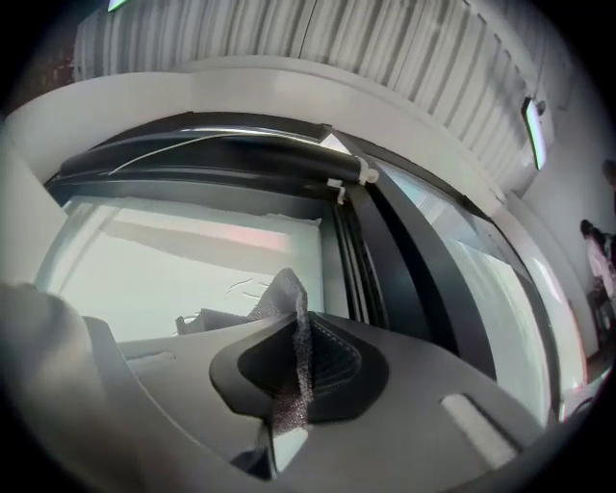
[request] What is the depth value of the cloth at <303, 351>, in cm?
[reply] 9.4 cm from the camera.
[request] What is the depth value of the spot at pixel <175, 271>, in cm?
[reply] 14.1 cm from the camera.
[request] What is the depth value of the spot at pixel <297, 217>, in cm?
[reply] 22.3 cm from the camera.
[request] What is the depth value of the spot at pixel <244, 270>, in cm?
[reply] 16.5 cm from the camera.
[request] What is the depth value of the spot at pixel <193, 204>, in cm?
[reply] 19.7 cm from the camera.
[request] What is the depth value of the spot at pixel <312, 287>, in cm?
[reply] 16.8 cm from the camera.
